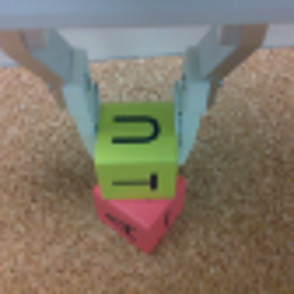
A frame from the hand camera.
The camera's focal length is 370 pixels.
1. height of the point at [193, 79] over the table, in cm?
9.5 centimeters
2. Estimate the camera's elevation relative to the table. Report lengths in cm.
19.3 centimeters
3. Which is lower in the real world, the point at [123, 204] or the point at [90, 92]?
The point at [123, 204]
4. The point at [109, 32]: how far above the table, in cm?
2.2 centimeters
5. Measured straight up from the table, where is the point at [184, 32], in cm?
1.8 centimeters
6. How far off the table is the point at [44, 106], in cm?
0.0 centimeters
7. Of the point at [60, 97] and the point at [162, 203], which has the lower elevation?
The point at [162, 203]
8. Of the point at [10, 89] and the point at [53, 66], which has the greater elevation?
The point at [53, 66]
